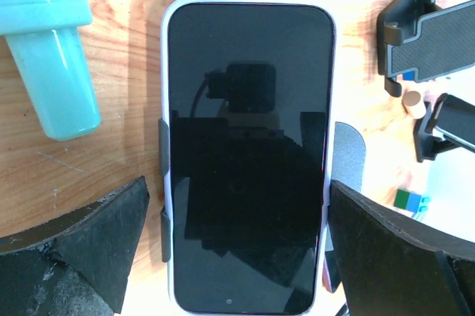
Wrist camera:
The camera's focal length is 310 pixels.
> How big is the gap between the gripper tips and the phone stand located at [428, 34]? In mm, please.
262mm.
